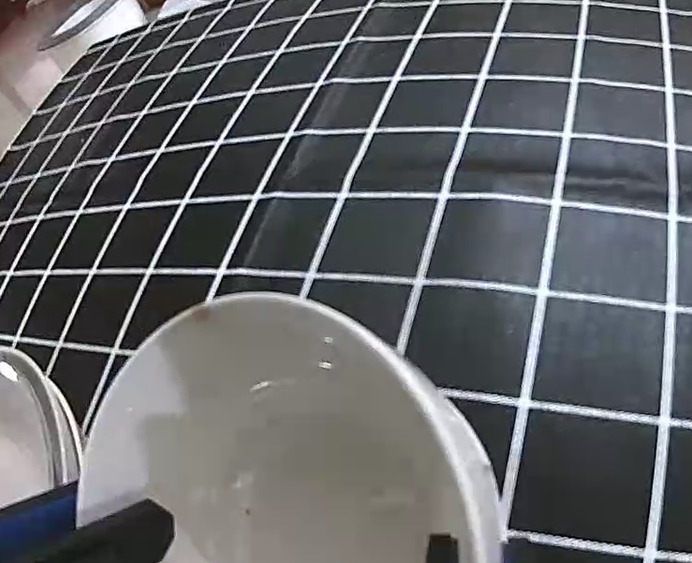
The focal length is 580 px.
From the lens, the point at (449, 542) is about 9.9 centimeters away.
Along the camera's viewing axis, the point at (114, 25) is 147.2 centimeters out.
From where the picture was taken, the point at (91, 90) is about 48.8 centimeters away.
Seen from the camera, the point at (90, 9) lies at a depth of 149.8 centimeters.
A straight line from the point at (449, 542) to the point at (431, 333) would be 12.6 centimeters long.
